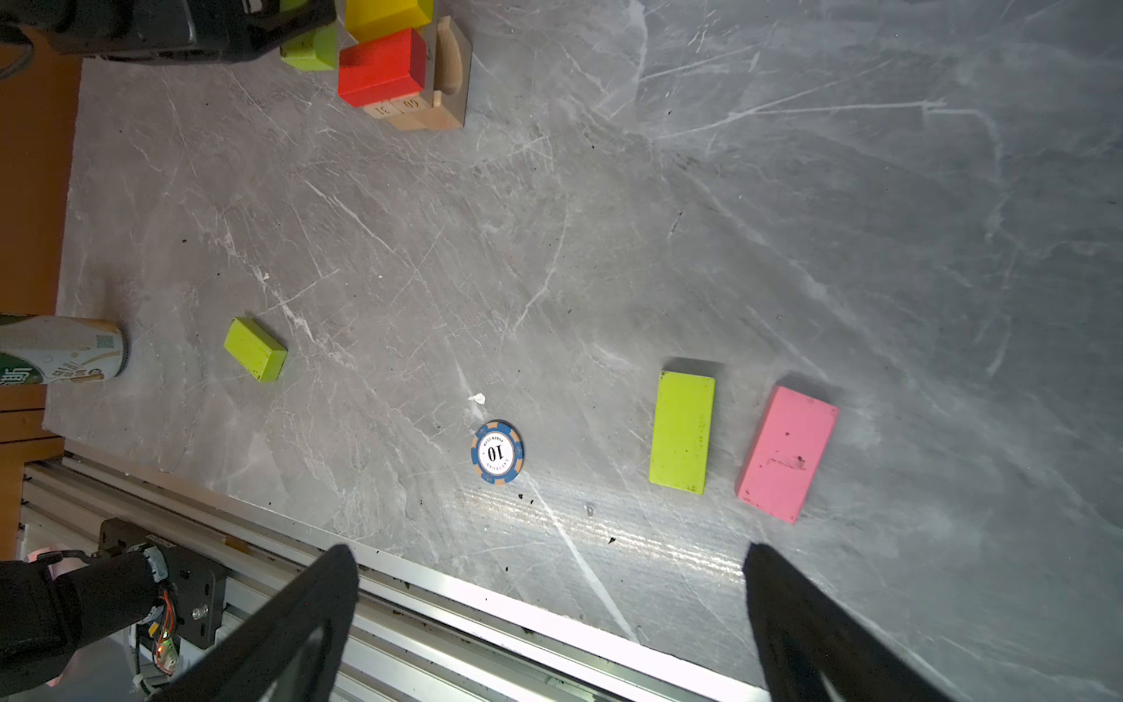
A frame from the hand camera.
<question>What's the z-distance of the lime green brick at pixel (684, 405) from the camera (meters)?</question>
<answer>0.220 m</answer>
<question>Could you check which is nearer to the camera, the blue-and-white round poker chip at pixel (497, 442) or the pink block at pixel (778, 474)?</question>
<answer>the pink block</answer>
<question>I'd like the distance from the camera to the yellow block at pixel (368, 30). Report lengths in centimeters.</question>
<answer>26.1 cm</answer>
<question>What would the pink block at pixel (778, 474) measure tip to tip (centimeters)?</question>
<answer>5.9 cm</answer>
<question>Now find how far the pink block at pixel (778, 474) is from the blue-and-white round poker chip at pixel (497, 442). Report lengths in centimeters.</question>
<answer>16.8 cm</answer>
